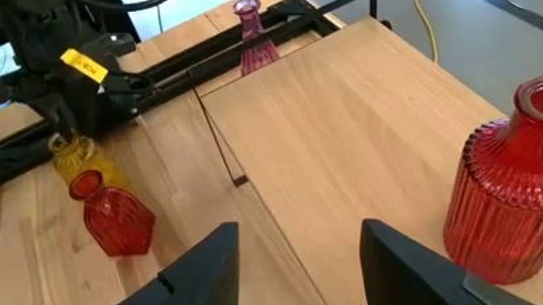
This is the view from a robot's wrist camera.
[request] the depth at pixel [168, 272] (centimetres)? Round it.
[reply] 8 centimetres
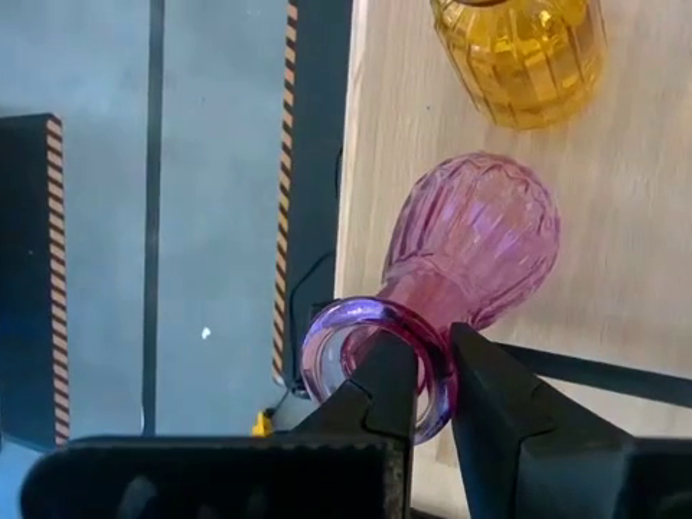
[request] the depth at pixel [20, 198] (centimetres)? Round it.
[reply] 221 centimetres
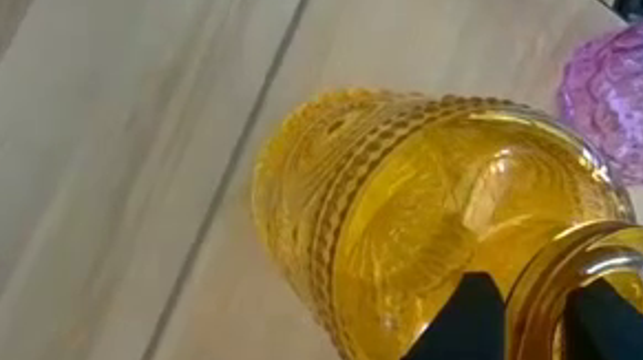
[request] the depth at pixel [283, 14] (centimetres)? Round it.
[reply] 40 centimetres
